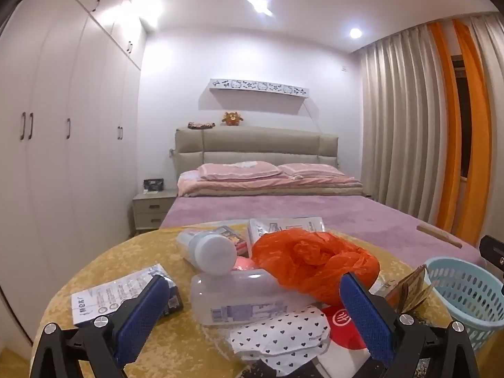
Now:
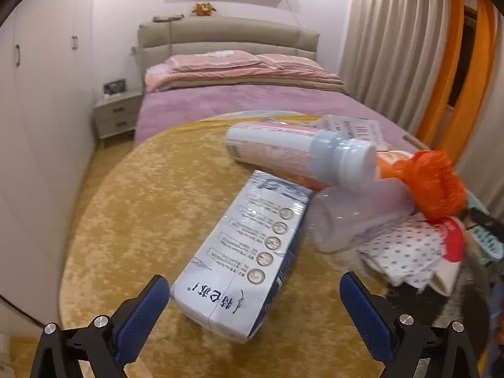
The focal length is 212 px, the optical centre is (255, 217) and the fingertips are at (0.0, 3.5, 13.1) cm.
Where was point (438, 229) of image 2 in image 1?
[326, 313]
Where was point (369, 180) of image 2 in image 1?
[222, 265]
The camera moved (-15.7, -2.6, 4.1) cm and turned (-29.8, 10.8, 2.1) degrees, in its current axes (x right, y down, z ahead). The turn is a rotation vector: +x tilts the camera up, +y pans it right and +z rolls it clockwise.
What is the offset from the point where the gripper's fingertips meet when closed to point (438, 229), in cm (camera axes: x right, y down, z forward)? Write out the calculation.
In image 1: (326, 313)
Lens distortion: too large to triangulate
Estimated depth ~ 15.8 cm
Right of the camera ~ 18.8 cm
Down from the camera ~ 1.3 cm
From the fingertips = (right, down, depth) - fingertips = (18.8, 1.3, 15.8) - (0.0, 3.5, 13.1) = (18.8, -2.2, 2.7) cm
Between the fingers? no
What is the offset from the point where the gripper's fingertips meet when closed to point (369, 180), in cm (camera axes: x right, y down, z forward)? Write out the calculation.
In image 1: (222, 265)
Lens distortion: too large to triangulate
Estimated depth ~ 14.2 cm
Right of the camera ~ 8.6 cm
Down from the camera ~ -2.8 cm
From the fingertips = (right, down, depth) - fingertips = (8.6, -2.8, 14.2) - (0.0, 3.5, 13.1) = (8.6, -6.3, 1.1) cm
Between the fingers? no
